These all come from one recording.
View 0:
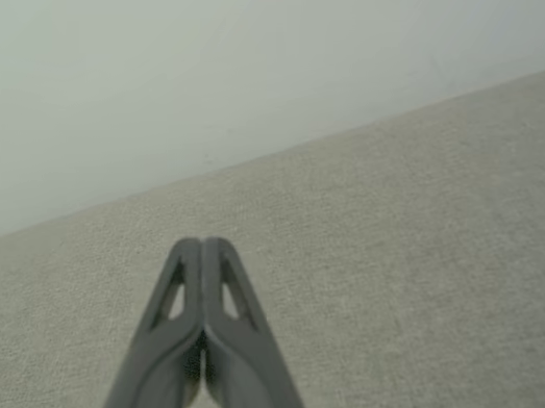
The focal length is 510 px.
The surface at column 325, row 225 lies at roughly 32 centimeters from the camera.
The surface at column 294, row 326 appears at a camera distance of 26 centimeters.
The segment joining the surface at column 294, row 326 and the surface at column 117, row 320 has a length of 11 centimeters.
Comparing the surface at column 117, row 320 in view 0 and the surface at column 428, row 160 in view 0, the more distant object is the surface at column 428, row 160 in view 0.
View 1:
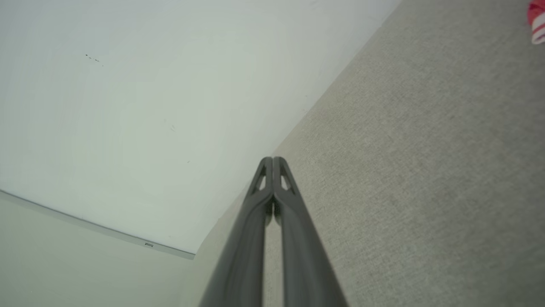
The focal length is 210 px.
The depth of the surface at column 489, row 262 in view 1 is 11 centimeters.
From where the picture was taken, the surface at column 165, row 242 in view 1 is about 101 centimeters away.
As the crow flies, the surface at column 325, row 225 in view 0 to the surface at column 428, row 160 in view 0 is 9 centimeters.
